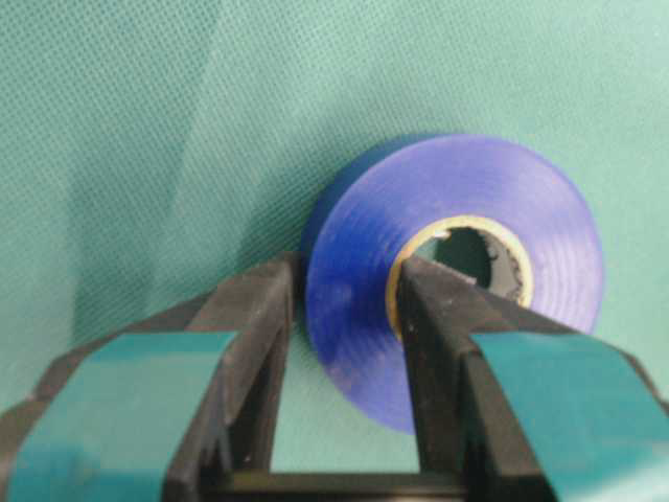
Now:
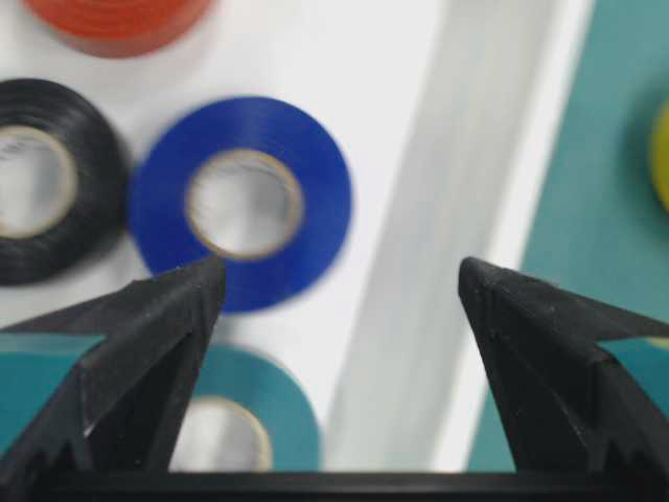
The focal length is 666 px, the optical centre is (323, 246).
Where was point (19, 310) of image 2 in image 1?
out of view
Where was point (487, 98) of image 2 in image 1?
out of view
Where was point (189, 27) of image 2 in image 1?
out of view
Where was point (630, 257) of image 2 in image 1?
out of view
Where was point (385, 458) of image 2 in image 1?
out of view
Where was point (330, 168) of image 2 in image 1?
out of view
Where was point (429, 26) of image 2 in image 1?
out of view
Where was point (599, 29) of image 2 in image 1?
out of view
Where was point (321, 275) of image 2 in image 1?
out of view
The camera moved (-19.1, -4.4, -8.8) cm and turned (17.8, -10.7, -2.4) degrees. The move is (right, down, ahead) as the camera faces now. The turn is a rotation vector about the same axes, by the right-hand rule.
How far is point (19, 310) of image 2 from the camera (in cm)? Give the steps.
Same point in image 1: out of view, so can't triangulate
Depth by eye ≈ 22.6 cm
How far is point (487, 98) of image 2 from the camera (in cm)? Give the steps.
Same point in image 1: out of view, so can't triangulate
Depth by eye ≈ 22.9 cm
